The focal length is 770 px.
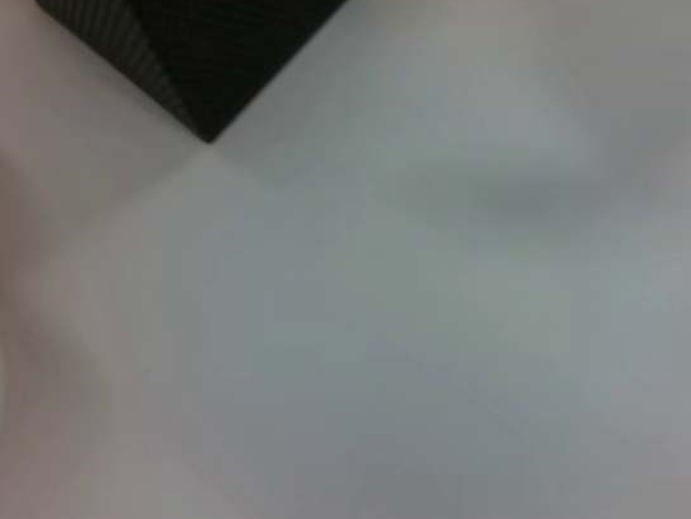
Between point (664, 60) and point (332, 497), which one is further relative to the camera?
point (664, 60)

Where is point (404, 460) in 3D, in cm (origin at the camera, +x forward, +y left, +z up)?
(19.8, -1.5, -5.2)

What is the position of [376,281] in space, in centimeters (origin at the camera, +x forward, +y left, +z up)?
(21.0, -0.8, -0.6)

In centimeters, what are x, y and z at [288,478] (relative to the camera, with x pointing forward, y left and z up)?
(19.8, 1.4, -5.6)

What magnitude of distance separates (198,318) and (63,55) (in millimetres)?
88

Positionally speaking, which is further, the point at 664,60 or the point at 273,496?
the point at 664,60

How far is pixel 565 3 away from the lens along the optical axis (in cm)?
22.8

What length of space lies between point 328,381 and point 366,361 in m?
0.011

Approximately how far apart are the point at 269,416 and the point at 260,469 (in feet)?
0.045

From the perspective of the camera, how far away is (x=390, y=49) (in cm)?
22.6

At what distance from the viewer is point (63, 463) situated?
7.91 inches

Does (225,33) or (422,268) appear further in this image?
(422,268)

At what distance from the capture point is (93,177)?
21.9 cm

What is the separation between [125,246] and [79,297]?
0.060 ft

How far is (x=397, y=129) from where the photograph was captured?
0.220m

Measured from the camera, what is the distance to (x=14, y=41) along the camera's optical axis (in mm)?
230

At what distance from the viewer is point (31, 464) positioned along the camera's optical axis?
0.660 ft

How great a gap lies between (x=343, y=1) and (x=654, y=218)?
10.7 centimetres

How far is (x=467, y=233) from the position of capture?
0.212 meters

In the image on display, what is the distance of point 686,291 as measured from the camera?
0.206m

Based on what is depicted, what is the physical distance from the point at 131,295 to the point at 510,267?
0.336 feet
